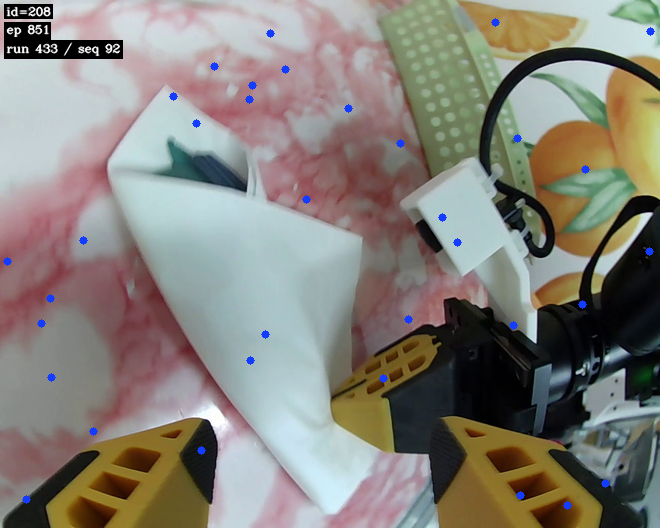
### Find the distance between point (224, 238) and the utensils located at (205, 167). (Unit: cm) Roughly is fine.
About 3 centimetres apart.

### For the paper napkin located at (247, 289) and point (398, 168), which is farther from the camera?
Point (398, 168) is further away.

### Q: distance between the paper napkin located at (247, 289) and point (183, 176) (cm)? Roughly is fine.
My estimate is 5 centimetres.

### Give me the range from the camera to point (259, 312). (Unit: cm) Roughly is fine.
Roughly 14 centimetres.

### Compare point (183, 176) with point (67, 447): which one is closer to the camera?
Point (67, 447) is nearer the lens.

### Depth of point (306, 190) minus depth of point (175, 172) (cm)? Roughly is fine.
Point (306, 190) sits 6 centimetres further back.

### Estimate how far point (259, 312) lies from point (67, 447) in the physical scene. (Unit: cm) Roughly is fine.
I get 10 centimetres.

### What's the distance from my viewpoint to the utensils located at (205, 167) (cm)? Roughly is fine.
The depth is 13 centimetres.

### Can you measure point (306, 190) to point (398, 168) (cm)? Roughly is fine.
11 centimetres

